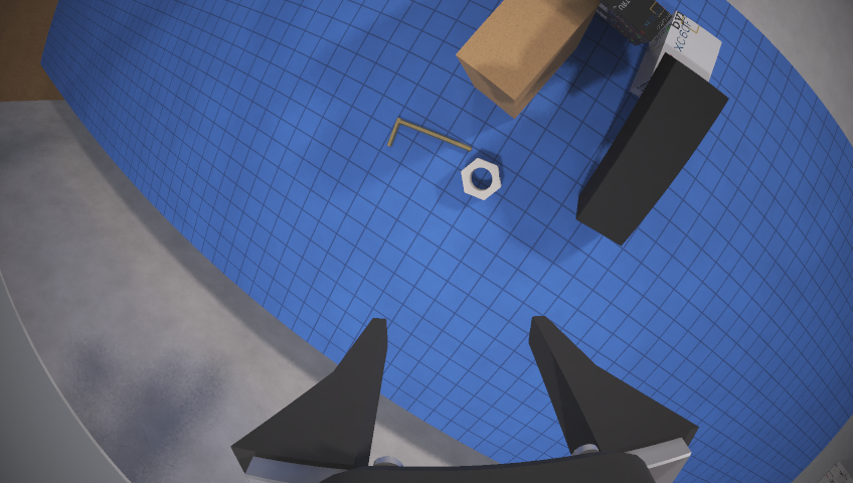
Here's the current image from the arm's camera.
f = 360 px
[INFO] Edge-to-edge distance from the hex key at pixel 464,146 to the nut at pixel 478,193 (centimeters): 1
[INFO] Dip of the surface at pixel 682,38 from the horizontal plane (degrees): 0
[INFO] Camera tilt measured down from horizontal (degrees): 71
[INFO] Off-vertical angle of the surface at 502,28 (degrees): 90
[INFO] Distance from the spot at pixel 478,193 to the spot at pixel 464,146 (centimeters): 5
